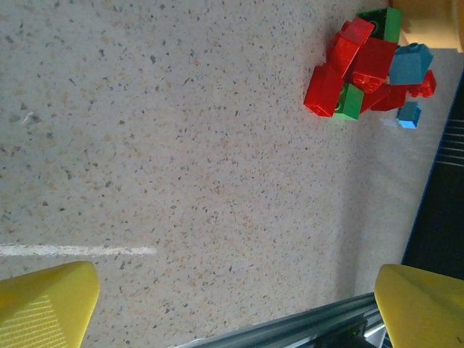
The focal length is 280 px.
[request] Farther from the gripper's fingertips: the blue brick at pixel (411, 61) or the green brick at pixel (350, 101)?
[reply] the blue brick
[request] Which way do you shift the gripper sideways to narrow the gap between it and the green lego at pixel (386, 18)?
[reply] right
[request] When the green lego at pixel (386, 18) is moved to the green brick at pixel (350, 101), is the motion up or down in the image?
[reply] down
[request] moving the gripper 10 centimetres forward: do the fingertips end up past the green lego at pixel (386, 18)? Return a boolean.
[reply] false
